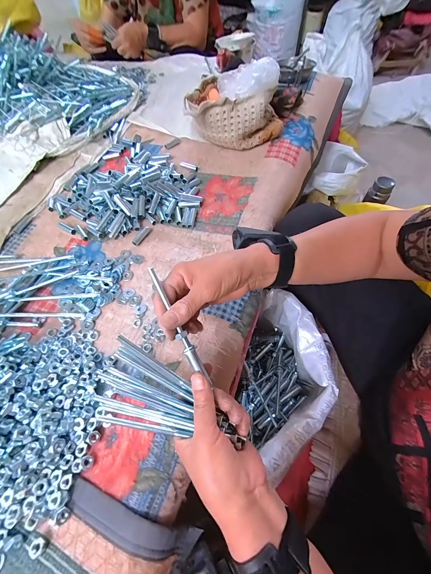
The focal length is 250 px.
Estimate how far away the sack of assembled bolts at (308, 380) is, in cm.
44.0
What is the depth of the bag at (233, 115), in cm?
54.8
